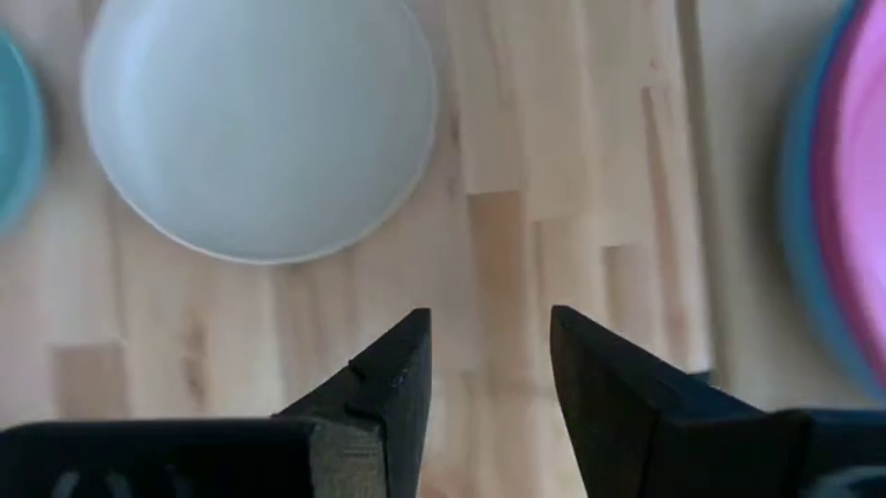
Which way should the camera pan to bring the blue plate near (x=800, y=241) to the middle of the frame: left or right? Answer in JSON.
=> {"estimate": "right"}
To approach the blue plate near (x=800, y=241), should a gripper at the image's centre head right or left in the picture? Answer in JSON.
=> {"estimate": "right"}
